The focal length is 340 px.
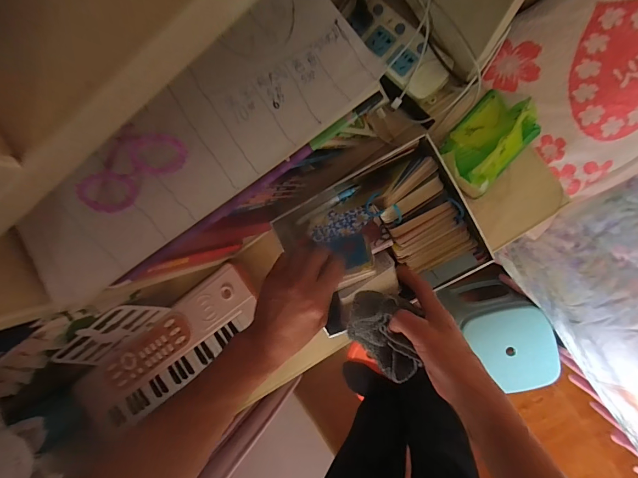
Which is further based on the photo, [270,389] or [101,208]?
[270,389]

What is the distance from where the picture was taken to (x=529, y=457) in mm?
286

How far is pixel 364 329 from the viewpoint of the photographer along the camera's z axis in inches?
15.28

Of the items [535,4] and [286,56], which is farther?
[535,4]

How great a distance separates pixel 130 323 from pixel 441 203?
0.50 meters

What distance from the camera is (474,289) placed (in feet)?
4.19

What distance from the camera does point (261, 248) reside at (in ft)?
1.95

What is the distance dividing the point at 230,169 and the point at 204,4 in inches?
6.20

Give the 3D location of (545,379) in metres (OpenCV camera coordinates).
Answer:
(0.697, 0.433, 1.061)

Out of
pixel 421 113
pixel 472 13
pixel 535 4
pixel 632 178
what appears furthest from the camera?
pixel 632 178

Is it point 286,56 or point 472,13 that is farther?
point 472,13

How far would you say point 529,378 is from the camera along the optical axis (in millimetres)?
1073

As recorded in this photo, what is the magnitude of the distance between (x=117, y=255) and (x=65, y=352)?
38.6cm

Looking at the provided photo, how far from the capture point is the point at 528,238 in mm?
775

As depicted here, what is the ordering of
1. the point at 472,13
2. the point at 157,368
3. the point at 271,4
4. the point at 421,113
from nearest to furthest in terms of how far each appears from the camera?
the point at 271,4 < the point at 472,13 < the point at 421,113 < the point at 157,368

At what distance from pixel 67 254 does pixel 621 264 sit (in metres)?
0.98

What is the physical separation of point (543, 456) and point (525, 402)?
134.2cm

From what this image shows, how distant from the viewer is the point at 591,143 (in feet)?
2.17

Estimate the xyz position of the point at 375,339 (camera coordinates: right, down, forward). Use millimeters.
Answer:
(63, 113, 389)

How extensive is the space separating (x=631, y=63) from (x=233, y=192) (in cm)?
77.7

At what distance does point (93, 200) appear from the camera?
25.5 cm

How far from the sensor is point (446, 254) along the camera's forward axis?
461 millimetres

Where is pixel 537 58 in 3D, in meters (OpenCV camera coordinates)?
(0.407, -0.336, 0.643)
